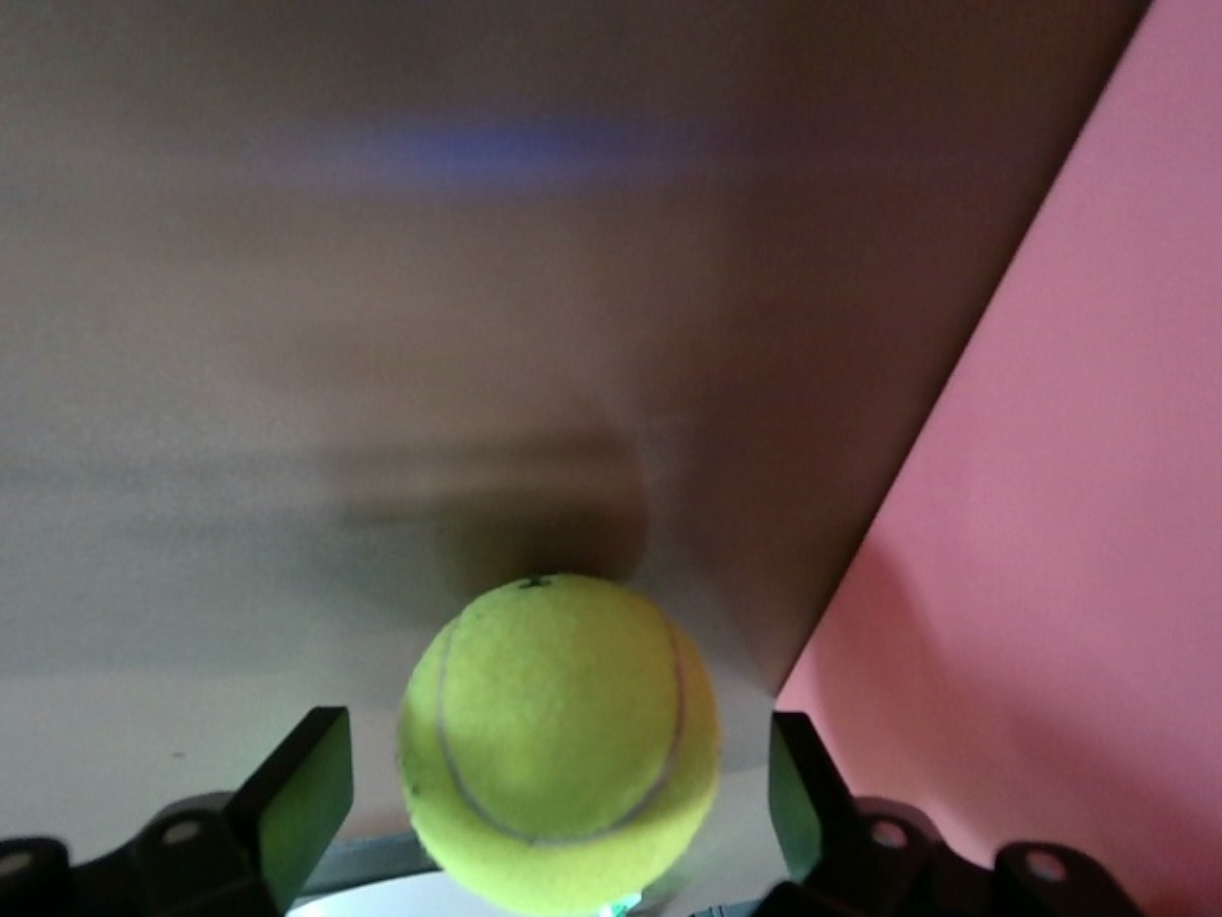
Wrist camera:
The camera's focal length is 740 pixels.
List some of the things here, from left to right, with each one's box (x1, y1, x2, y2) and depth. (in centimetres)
yellow tennis ball: [399, 575, 720, 915], 12.2 cm
pink board: [779, 0, 1222, 917], 11.8 cm

